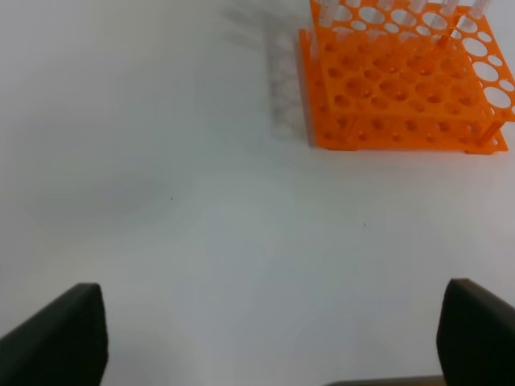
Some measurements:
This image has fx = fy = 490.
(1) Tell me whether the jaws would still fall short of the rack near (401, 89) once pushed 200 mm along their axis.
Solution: yes
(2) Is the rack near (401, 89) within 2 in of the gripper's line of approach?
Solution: no
